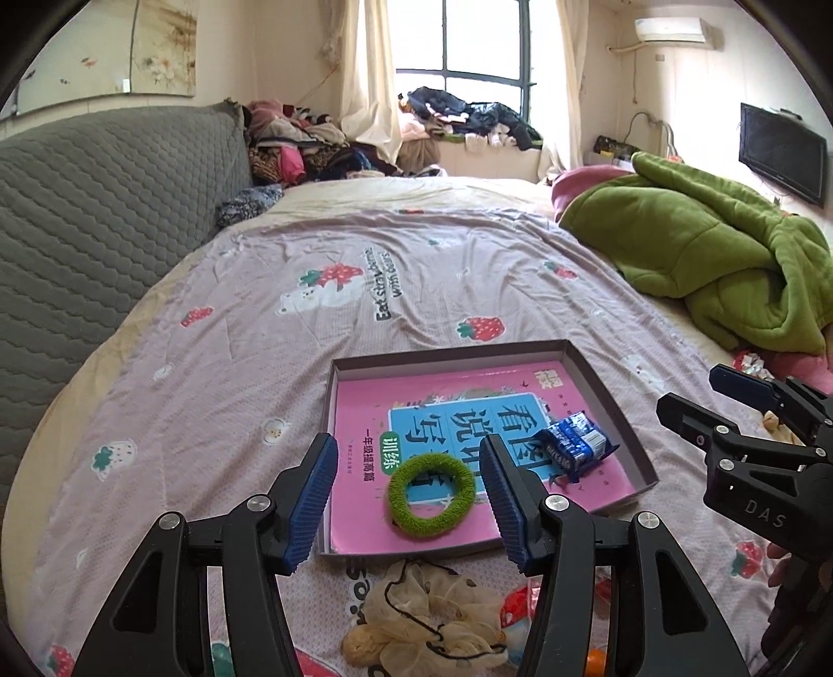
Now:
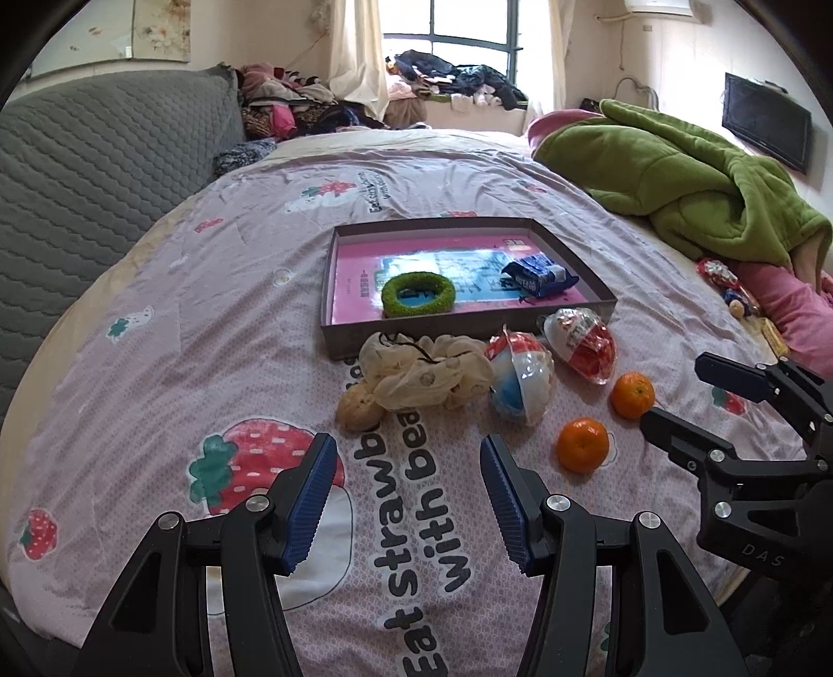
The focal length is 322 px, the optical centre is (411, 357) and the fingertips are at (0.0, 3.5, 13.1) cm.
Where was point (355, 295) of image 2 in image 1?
[358, 476]
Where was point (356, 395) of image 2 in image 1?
[361, 646]
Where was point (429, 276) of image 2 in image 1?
[445, 464]
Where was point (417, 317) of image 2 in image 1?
[429, 548]
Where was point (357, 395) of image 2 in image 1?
[363, 646]
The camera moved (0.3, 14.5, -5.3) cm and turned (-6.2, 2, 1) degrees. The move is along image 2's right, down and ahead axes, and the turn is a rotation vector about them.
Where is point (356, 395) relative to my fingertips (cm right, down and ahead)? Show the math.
Match in image 1: (361, 646)
Lens distortion: too large to triangulate
Depth ≈ 21.7 cm
Right of the camera = (x − centre x) × depth / focal length = (356 − 411) × 21.7 / 322 = -3.7 cm
Down from the camera = (y − centre y) × depth / focal length = (395 − 357) × 21.7 / 322 = 2.6 cm
From the fingertips = (right, down, depth) − fingertips = (-3.7, 2.6, 21.7) − (0.0, 3.5, 13.1) = (-3.7, -0.9, 8.6) cm
Would closing now pinch that exact spot? no
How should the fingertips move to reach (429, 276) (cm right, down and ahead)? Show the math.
Match in image 1: (445, 464)
Lens distortion: small
Without the rotation = (445, 464) rotated by (6.2, -2, -1) degrees = (434, 426)
Parallax in y = 426 − 276 = 150 px
Pixels from centre = 426 − 357 = 69 px
Depth = (focal length × move down − pixels from centre × move ahead) / parallax = (322 × 14.5 − 69 × (-5.3)) / 150 = (4669 − (-365.7)) / 150 = 5034.7 / 150 = 33.6 cm
Right of the camera = (x − centre x) × depth / focal length = (429 − 411) × 33.6 / 322 = 1.9 cm
Down from the camera = (y − centre y) × depth / focal length = (276 − 357) × 33.6 / 322 = -8.5 cm
From the fingertips = (right, down, depth) − fingertips = (1.9, -8.5, 33.6) − (0.0, 3.5, 13.1) = (1.9, -12.0, 20.5) cm
Would closing now pinch that exact spot? no
